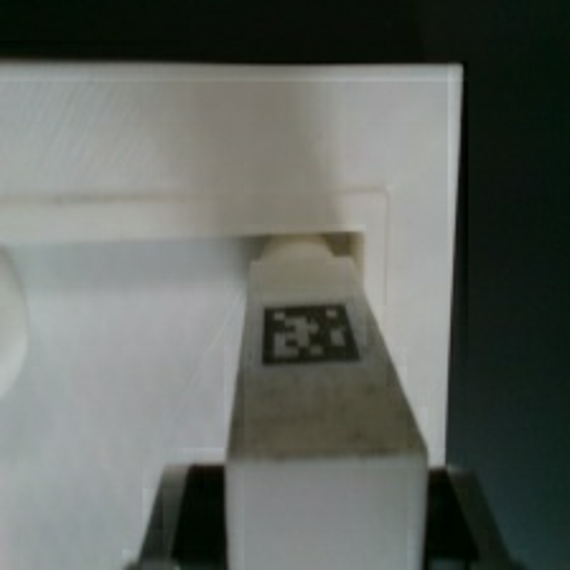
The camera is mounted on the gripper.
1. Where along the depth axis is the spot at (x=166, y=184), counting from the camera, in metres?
That's 0.116 metres.
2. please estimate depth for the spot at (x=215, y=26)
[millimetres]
The depth is 135 millimetres.
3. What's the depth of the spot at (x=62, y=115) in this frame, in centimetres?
Maybe 11.2 centimetres.
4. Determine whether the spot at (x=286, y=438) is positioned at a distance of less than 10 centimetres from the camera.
yes
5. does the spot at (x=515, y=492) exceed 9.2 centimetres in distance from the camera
yes
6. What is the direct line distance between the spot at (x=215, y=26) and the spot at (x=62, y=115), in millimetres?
~50 millimetres
